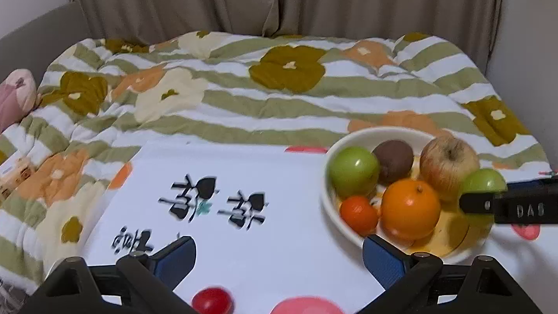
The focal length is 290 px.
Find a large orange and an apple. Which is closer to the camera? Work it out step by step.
Large orange: pixel (410, 206), depth ≈ 24.4 cm
Apple: pixel (353, 169), depth ≈ 28.3 cm
Comparison: 24.4 < 28.3
Closer: large orange
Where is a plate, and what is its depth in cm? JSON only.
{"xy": [453, 241], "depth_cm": 25.7}
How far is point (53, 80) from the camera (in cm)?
87.1
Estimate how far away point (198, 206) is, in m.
0.32
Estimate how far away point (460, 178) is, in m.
0.26
